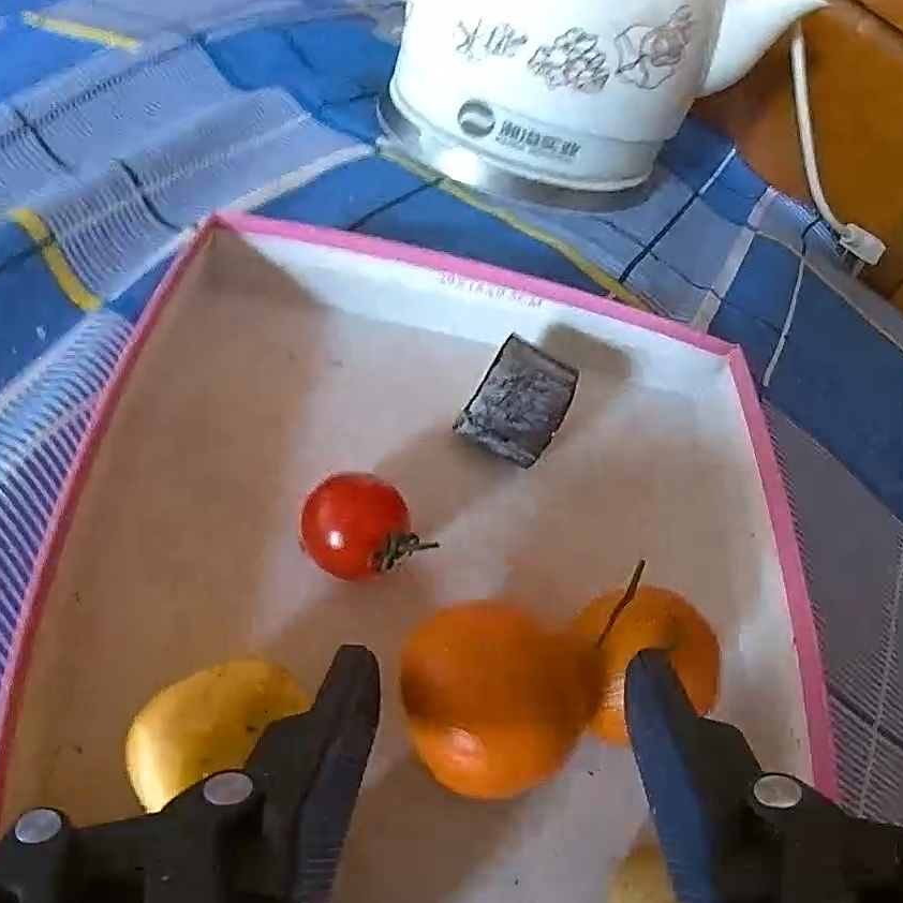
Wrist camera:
Tell me if the cherry tomato would slide into a 0.6in opening without touching the sides.
[A] Yes
[B] No
B
Is the white electric kettle or the cherry tomato the nearer one?
[A] the cherry tomato
[B] the white electric kettle
A
